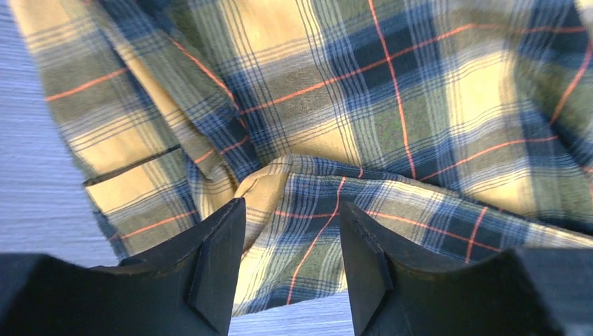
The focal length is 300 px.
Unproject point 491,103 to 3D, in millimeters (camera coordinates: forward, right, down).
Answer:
(232, 151, -51)

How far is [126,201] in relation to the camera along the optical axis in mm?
198

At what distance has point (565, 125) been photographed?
0.245m

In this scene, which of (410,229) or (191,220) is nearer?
(191,220)

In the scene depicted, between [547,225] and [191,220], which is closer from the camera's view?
[191,220]

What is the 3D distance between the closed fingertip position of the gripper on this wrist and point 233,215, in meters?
0.036

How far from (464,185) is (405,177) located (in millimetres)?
58

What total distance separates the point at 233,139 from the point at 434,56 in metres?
0.151

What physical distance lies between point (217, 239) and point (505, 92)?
0.246 metres

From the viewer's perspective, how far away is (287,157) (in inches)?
7.92

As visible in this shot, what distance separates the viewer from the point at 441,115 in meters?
0.228

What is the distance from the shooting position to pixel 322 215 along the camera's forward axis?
22.0cm

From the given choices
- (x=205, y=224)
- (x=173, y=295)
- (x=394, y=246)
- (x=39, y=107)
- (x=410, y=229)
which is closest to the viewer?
(x=173, y=295)

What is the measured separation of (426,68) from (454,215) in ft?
0.392

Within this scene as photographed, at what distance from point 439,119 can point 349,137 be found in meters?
0.072

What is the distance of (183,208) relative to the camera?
214mm

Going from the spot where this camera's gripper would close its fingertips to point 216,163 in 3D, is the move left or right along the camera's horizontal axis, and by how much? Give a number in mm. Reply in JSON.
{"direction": "left", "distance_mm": 51}

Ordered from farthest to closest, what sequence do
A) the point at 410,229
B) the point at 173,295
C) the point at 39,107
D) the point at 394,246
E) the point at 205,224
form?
the point at 410,229 > the point at 39,107 > the point at 205,224 > the point at 394,246 > the point at 173,295

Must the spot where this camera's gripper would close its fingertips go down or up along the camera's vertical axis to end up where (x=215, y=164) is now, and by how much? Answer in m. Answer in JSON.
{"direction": "up", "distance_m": 0.021}

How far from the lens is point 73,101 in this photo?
0.595 feet

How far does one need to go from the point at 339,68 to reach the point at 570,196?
0.239 metres

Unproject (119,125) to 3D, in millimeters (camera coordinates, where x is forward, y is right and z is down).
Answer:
(189, -111, -28)

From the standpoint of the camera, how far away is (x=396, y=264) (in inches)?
2.72

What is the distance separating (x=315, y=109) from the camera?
21.0cm

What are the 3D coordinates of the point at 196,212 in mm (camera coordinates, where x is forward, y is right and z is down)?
(215, -71, 30)

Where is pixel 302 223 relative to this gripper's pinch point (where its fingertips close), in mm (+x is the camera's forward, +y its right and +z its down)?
(64, 7, 20)

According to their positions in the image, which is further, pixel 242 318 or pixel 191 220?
pixel 242 318
